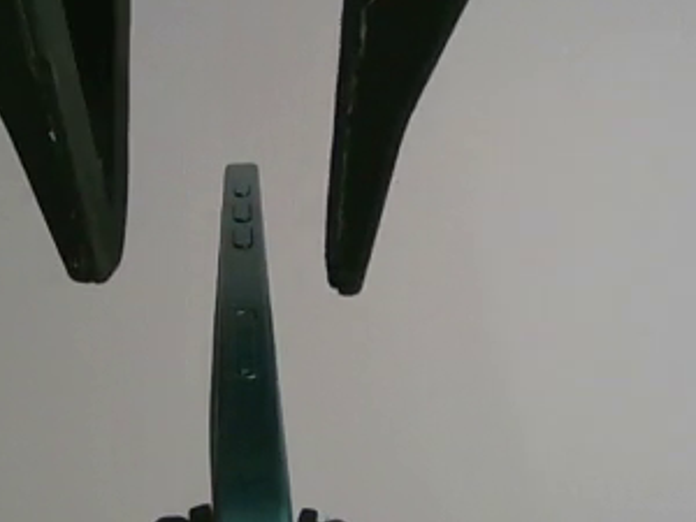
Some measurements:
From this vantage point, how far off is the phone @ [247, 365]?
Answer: 11.1 cm
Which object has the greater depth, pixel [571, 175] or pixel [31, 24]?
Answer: pixel [571, 175]
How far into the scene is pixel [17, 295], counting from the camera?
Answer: 53.9 cm
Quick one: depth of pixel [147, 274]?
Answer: 55.2 cm
